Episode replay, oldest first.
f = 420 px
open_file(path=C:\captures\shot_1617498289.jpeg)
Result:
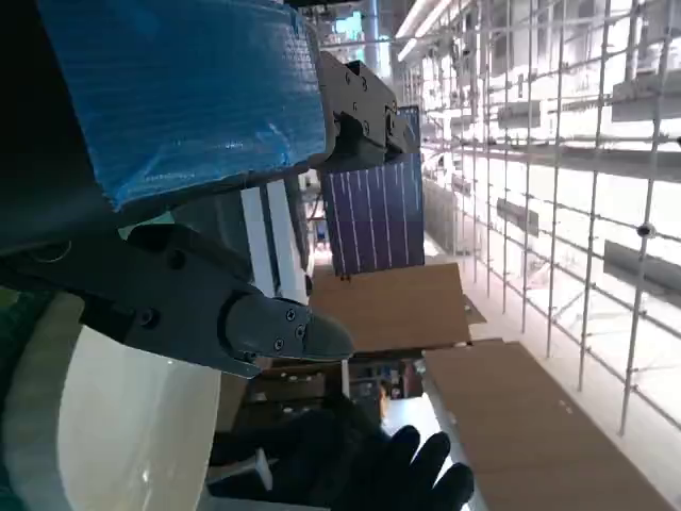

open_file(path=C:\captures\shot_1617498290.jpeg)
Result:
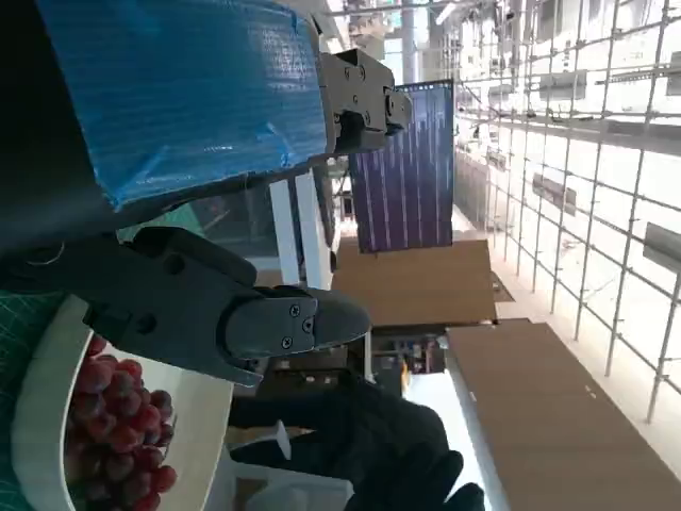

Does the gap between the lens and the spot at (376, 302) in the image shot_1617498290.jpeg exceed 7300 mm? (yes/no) no
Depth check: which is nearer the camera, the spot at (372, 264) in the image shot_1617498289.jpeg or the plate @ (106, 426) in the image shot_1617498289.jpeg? plate @ (106, 426) in the image shot_1617498289.jpeg
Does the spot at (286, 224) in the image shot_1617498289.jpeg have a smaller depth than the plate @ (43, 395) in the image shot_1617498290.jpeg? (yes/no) no
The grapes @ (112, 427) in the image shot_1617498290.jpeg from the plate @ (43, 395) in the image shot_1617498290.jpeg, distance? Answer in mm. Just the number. 58
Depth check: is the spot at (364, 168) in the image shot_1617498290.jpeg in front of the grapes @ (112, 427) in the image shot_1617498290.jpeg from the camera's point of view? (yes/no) no
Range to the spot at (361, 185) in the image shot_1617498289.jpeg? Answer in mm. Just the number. 1427
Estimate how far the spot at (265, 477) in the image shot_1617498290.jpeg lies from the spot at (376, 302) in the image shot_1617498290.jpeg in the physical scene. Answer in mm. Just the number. 2028
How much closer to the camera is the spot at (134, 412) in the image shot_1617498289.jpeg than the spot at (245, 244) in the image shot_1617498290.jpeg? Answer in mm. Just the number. 1184
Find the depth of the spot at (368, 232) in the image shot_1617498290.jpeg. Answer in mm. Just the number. 1468
